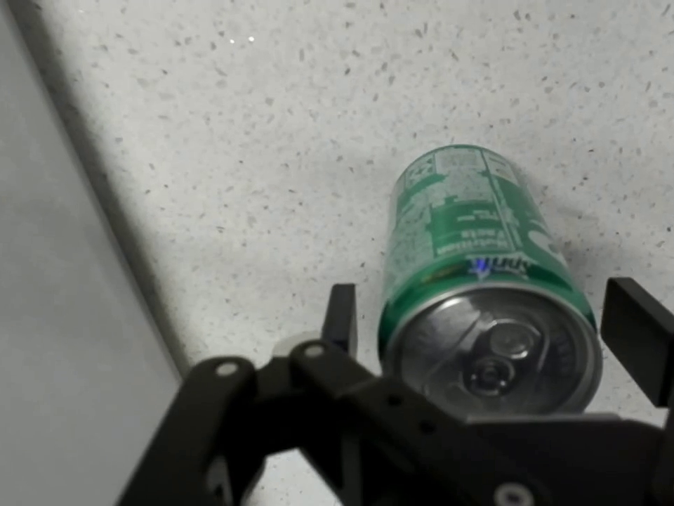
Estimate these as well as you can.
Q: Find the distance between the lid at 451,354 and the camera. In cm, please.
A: 12.4 cm from the camera.
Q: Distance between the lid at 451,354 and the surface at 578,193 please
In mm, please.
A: Best guess: 119 mm.
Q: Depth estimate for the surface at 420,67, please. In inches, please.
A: Its depth is about 7.4 in.
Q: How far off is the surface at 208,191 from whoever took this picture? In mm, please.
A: The depth is 224 mm.
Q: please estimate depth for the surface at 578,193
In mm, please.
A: The camera is 204 mm from the surface at 578,193.
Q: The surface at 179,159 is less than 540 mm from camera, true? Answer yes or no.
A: yes
